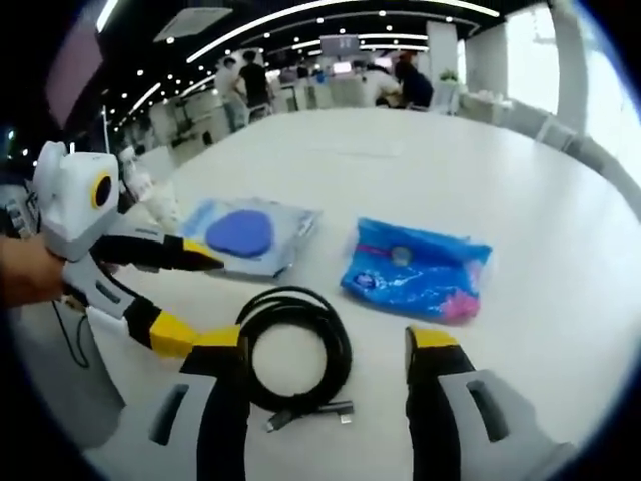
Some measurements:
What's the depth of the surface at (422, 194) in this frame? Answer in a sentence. Looking through the camera, the surface at (422, 194) is about 292 mm away.
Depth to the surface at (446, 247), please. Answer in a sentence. The surface at (446, 247) lies at roughly 172 mm from the camera.
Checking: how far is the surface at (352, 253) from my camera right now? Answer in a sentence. The distance from the camera to the surface at (352, 253) is 229 mm.
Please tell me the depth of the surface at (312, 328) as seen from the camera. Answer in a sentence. The estimated depth of the surface at (312, 328) from the camera is 172 mm.
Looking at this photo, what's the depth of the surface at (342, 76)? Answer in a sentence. The image puts the surface at (342, 76) at a depth of 1691 mm.
